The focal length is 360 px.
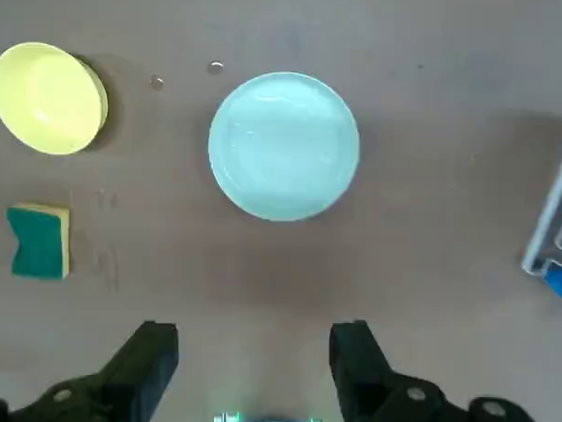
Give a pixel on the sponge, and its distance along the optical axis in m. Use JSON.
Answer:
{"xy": [40, 241], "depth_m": 0.491}

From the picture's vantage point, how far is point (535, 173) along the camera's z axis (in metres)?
0.469

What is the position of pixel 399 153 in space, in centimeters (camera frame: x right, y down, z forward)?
(15.2, -7.4, 46.0)

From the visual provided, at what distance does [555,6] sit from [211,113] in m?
0.406

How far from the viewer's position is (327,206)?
1.525 ft

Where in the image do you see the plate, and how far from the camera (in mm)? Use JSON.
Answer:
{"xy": [284, 145], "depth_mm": 454}

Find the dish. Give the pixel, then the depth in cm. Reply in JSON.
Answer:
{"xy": [47, 98], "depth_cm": 42.9}

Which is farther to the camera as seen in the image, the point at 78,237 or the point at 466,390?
the point at 466,390

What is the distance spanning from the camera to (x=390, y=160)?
0.463 m

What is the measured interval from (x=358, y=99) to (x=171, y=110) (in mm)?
229

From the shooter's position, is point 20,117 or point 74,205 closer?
point 20,117

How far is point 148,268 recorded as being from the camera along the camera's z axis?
0.524m

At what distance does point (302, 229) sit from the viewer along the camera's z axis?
0.500 metres

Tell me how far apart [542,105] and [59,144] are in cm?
58.8

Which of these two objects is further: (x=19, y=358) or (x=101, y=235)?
(x=19, y=358)

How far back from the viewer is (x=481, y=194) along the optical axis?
48.0 centimetres

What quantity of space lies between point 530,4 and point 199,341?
623mm

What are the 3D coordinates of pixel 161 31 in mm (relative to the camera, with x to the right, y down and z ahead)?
(-137, -205, 409)

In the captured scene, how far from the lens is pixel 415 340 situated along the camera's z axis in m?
0.571

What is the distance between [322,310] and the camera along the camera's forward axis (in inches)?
21.64
